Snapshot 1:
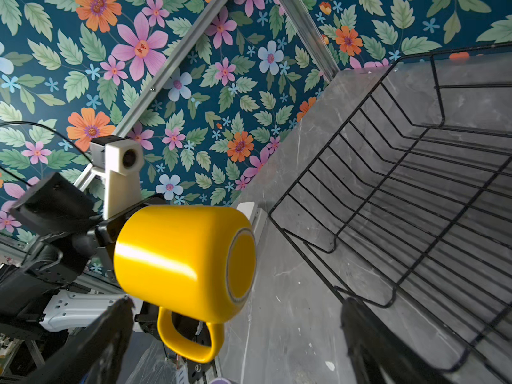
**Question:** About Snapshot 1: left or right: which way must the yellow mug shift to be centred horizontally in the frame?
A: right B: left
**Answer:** A

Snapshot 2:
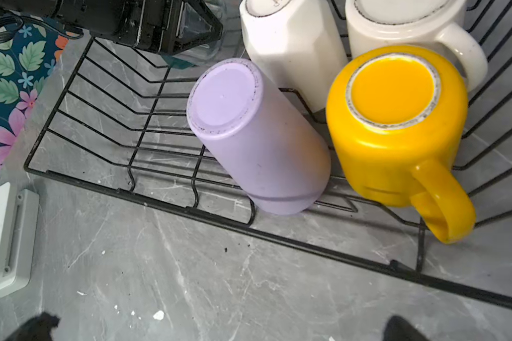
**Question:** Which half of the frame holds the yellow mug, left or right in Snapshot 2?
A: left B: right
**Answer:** B

